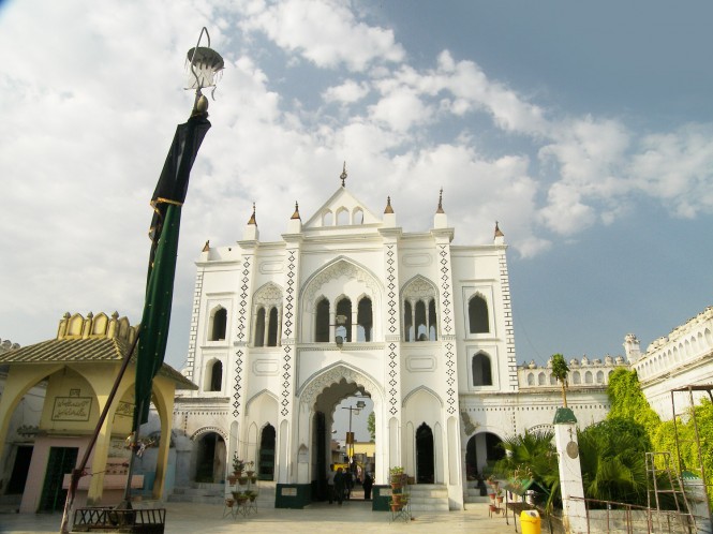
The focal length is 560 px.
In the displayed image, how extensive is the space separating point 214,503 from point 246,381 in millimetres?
4369

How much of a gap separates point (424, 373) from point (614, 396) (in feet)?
22.7

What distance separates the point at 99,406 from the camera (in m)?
14.8

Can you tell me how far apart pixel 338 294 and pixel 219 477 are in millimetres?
8303

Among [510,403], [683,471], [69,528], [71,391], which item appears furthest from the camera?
[510,403]

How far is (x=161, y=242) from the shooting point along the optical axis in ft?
33.1

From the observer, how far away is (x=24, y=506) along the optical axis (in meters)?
14.5

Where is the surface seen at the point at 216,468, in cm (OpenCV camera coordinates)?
(-539, 771, 2161)

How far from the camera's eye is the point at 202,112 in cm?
1073

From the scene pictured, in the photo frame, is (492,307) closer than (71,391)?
No

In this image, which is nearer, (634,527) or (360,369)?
(634,527)

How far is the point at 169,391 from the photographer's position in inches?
669

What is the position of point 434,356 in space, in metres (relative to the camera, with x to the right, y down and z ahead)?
(2.87, 3.28, 20.67)

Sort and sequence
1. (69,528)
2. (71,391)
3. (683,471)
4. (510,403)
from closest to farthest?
(69,528), (683,471), (71,391), (510,403)

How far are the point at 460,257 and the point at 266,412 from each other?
9.63 meters

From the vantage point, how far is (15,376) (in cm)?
1524

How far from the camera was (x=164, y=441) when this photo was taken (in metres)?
16.3

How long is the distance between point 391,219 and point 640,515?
13.7m

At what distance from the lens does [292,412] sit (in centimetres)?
2025

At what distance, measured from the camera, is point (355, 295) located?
2220 centimetres

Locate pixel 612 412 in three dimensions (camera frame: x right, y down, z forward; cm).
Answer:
(923, 523, 2030)

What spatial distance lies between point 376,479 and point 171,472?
25.4 feet

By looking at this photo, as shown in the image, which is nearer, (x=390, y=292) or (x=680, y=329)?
(x=680, y=329)
